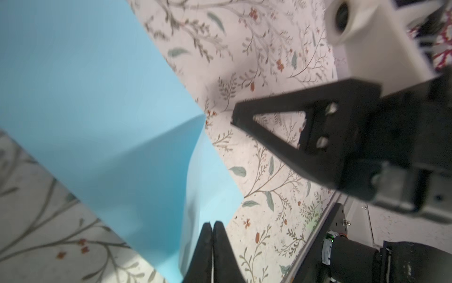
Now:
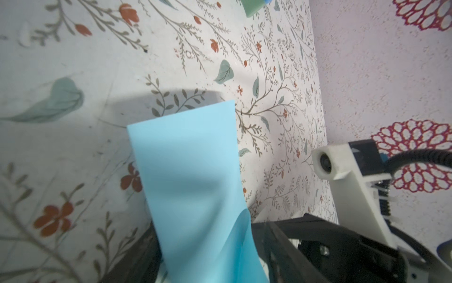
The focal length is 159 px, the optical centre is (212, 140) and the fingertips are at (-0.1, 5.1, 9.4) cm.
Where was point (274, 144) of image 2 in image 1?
[235, 50]
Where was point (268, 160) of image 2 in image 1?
[224, 67]
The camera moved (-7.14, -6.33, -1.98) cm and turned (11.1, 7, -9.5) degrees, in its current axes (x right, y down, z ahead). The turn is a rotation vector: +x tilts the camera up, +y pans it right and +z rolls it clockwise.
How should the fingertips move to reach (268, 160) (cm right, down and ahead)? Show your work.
In image 1: (224, 67)
Lens distortion: small, but non-square pixels can throw off triangulation
Estimated depth ~ 20.6 cm
Right of the camera = (x - centre x) * depth / focal length = (268 - 212) * 20.6 / 159 = 7.3 cm
Down from the camera = (y - centre y) * depth / focal length = (160 - 140) * 20.6 / 159 = 2.6 cm
From the fingertips = (right, down, depth) - fingertips = (7.3, 2.6, 20.6) - (-0.1, 5.1, 9.4) = (7.4, -2.5, 11.2) cm
Between the fingers? no
